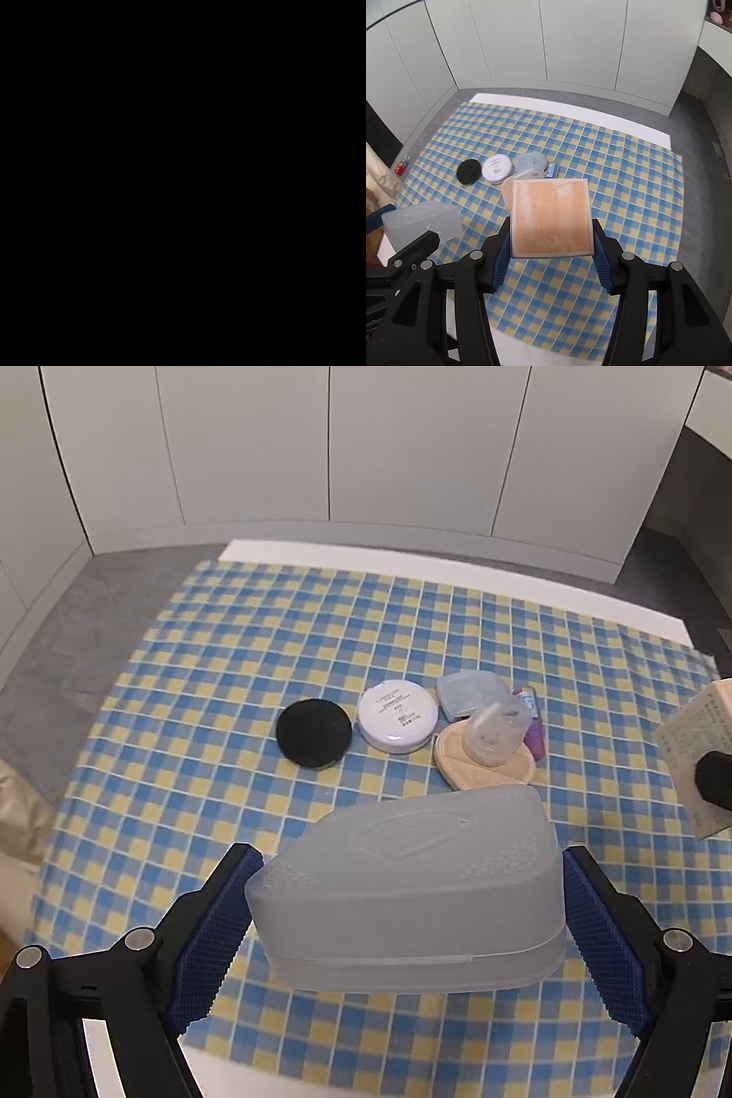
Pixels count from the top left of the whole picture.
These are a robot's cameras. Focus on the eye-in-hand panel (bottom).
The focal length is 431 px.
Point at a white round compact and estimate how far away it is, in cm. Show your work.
Position in the image: (397, 712)
Edge pixels: (356, 717), (438, 717)
Size in pixels = 438 − 356 = 82 px
Actual size ≈ 5.7 cm
Depth = focal length × actual size / size in pixels = 431 × 5.7 / 82 = 30.0 cm
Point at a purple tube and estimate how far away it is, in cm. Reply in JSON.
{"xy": [531, 729], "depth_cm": 30.3}
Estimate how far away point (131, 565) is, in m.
1.11
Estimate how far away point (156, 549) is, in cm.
115.4
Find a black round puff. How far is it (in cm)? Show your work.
Position in the image: (314, 735)
Edge pixels: (277, 745), (351, 722)
Size in pixels = √((351 − 277)² + (745 − 722)²) = 77 px
Actual size ≈ 5.4 cm
Depth = focal length × actual size / size in pixels = 431 × 5.4 / 77 = 30.2 cm
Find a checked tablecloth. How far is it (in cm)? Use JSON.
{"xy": [240, 712], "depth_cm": 30.8}
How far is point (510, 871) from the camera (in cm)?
9.2
